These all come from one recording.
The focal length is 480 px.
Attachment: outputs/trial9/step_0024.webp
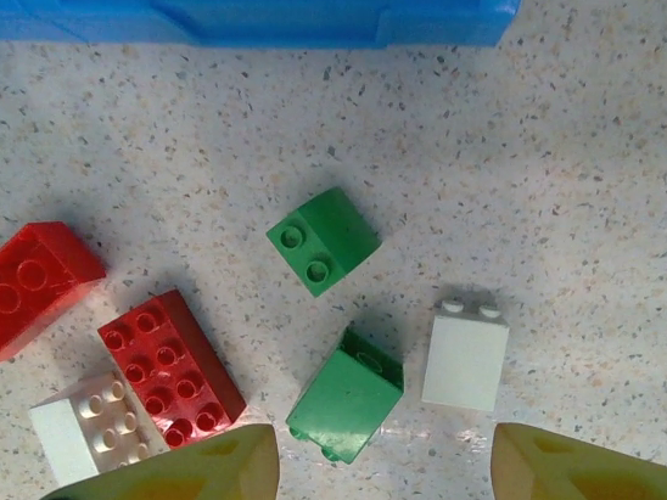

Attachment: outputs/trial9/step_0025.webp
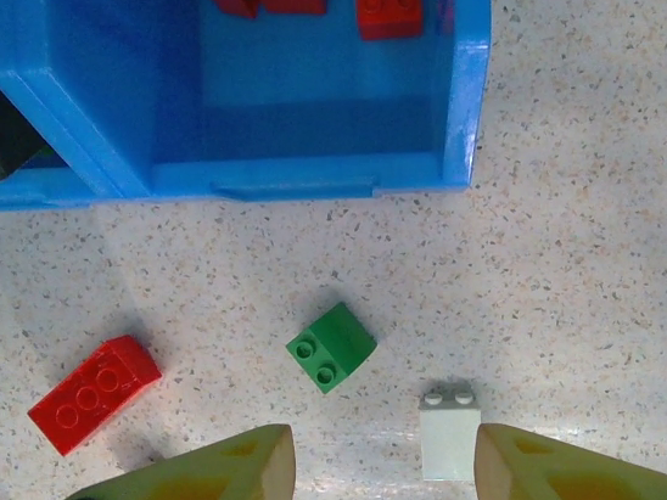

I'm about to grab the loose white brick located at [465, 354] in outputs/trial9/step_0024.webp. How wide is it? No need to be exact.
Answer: Roughly 3 cm.
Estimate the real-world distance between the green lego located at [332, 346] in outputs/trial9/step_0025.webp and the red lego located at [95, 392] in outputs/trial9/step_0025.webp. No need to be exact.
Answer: roughly 13 cm
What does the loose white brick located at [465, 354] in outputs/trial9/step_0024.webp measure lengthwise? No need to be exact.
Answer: It comes to about 4 cm.
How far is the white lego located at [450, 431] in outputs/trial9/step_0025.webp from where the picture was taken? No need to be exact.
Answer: I'd estimate 25 cm.
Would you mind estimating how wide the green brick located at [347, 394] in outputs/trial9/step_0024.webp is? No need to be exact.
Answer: About 3 cm.
